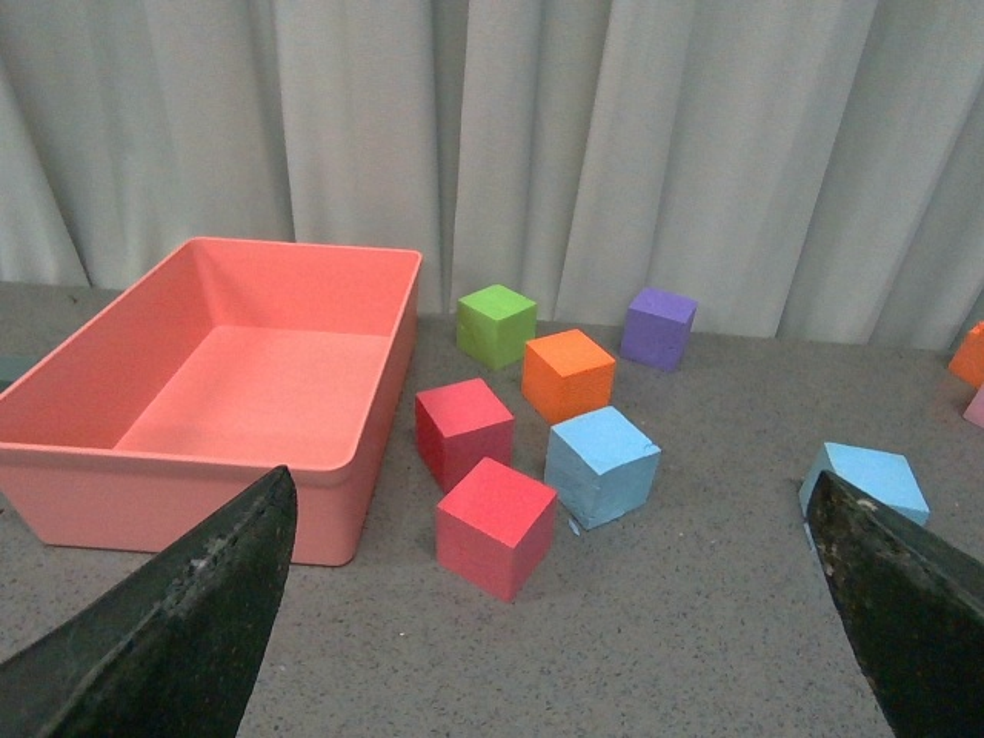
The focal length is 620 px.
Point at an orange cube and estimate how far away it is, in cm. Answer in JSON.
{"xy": [569, 372], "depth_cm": 53.4}
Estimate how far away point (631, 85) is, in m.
0.573
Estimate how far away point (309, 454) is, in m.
0.515
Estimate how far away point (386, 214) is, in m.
0.676
